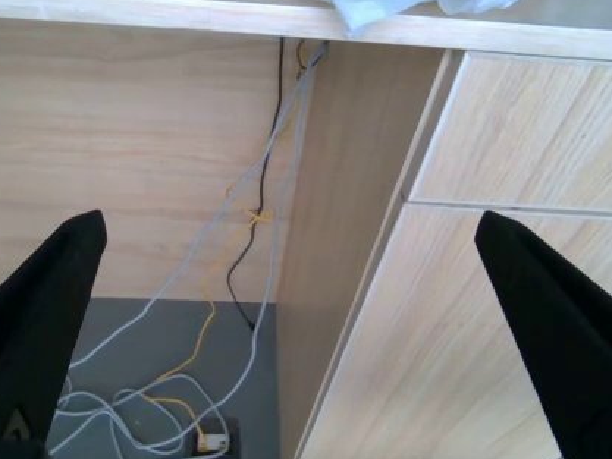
Q1. The point at (x=112, y=384) is how far from the camera? In inches, please. Tell me briefly.
A1. 43.3 inches, roughly.

Q2. Compute the depth of the point at (x=413, y=257) in camera coordinates. In inches, please. Tell me briefly.
A2. Depth: 17.7 inches.

Q3. Guess how far the point at (x=414, y=181) is from the lens. In inches, please. Tell me briefly.
A3. Around 15.3 inches.

Q4. Please tell me the depth of the point at (x=232, y=418) as seen from the camera. In inches, please. Tell me briefly.
A4. 43.0 inches, roughly.

Q5. Which object, the point at (x=69, y=194) or the point at (x=339, y=270), has more distance to the camera? Answer in a sentence.
A5. The more distant is the point at (x=69, y=194).

Q6. Give me the range from the camera to the point at (x=366, y=204). In inches, please. Answer in a sentence.
A6. The camera is 19.7 inches from the point at (x=366, y=204).

